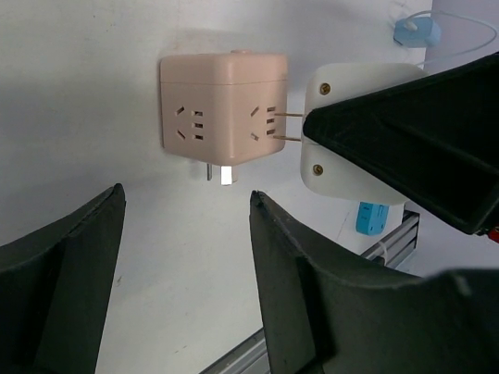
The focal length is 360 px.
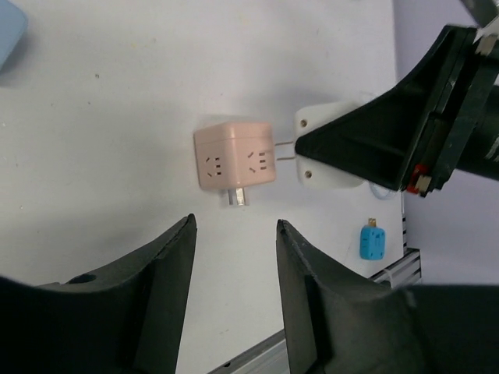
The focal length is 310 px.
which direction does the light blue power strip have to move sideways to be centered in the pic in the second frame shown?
right
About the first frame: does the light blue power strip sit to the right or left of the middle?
right
